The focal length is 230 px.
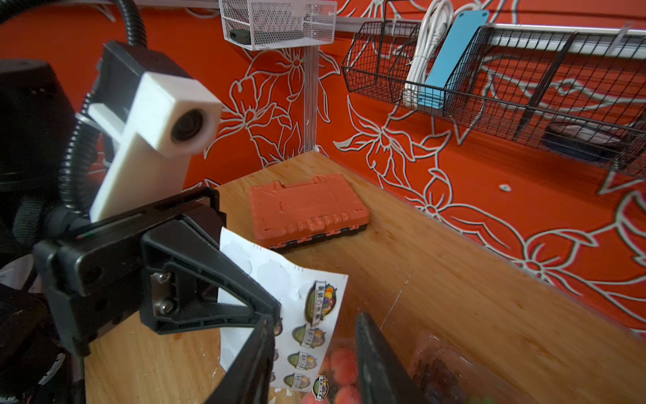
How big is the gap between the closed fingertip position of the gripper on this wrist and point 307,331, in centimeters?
4.1

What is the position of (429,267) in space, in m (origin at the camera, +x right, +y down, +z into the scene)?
(0.246, 0.142, 0.492)

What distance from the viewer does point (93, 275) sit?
0.373 ft

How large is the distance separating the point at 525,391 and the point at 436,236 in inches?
11.41

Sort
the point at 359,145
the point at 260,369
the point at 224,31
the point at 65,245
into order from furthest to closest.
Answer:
the point at 359,145 > the point at 224,31 > the point at 65,245 > the point at 260,369

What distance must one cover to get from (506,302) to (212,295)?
0.536 metres

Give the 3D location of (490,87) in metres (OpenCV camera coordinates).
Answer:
(0.345, -0.202, 0.445)

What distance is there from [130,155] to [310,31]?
2.010 ft

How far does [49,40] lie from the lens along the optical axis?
403 mm

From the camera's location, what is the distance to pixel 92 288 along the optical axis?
0.368 ft

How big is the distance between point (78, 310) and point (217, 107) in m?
0.121

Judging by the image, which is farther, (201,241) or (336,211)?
(336,211)

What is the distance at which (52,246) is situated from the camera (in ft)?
0.358

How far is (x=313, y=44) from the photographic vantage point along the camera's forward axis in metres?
0.600

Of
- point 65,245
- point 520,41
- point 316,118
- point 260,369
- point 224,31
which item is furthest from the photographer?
point 316,118

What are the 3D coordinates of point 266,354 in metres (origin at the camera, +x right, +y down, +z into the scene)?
(-0.018, 0.053, 0.081)

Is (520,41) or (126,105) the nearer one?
(126,105)

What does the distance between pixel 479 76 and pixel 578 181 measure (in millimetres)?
261

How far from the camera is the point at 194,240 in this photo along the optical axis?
0.445 ft

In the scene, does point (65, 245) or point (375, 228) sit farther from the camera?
point (375, 228)

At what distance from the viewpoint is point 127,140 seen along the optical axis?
11.3 cm

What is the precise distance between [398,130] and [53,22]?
2.445 feet

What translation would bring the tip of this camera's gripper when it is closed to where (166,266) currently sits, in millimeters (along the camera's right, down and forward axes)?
(-86, -14, 33)

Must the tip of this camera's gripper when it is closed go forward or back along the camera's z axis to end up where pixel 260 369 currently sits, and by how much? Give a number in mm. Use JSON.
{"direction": "back", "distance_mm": 22}

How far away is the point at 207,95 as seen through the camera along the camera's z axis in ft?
0.402

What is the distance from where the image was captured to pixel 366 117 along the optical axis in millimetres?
701

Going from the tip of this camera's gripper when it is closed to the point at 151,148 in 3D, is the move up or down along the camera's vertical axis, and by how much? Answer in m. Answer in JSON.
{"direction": "up", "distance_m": 0.076}
